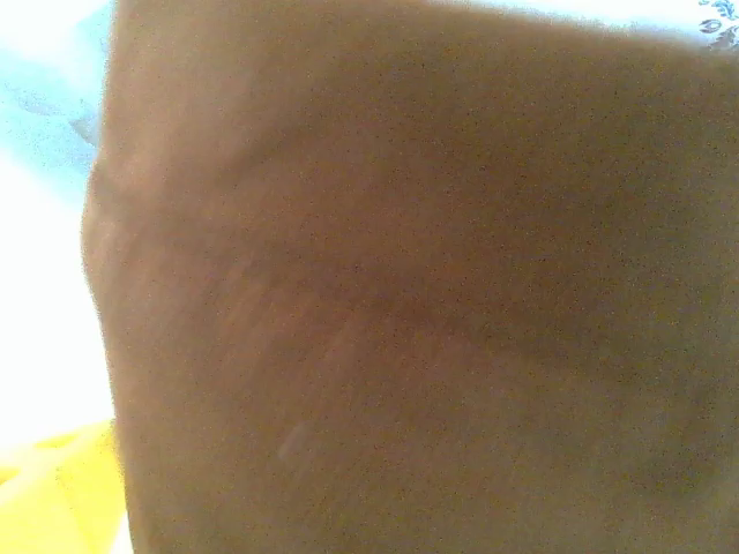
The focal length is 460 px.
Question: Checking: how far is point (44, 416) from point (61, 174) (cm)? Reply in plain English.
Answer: A string stretched from point (44, 416) to point (61, 174) would measure 7.8 centimeters.

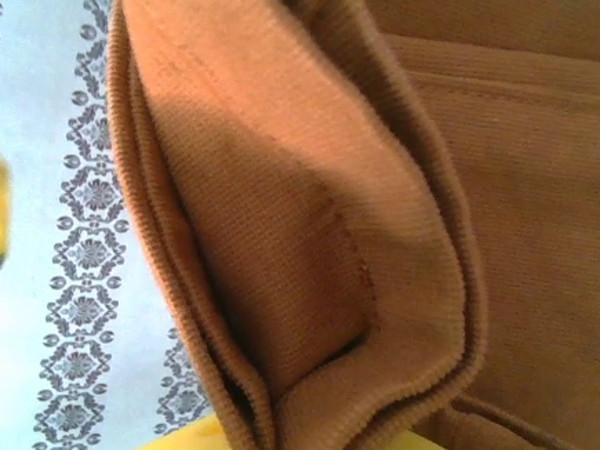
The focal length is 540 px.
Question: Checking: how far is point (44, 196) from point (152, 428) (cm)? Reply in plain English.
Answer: A string stretched from point (44, 196) to point (152, 428) would measure 29.5 centimeters.

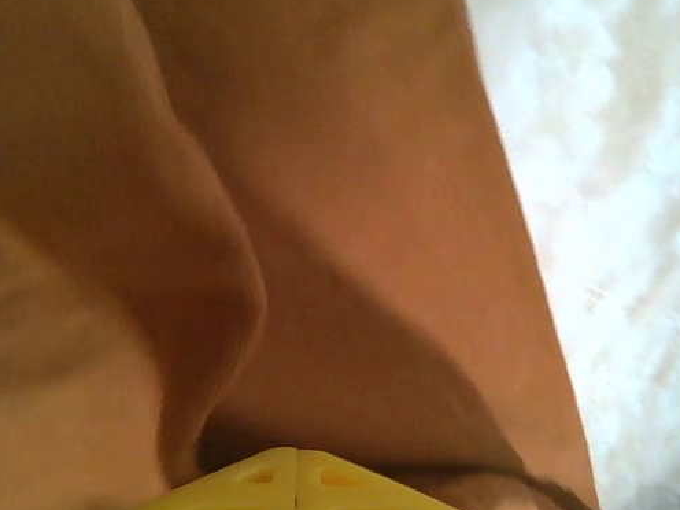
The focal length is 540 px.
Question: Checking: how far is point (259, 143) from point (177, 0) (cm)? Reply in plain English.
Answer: A string stretched from point (259, 143) to point (177, 0) would measure 3.3 centimeters.

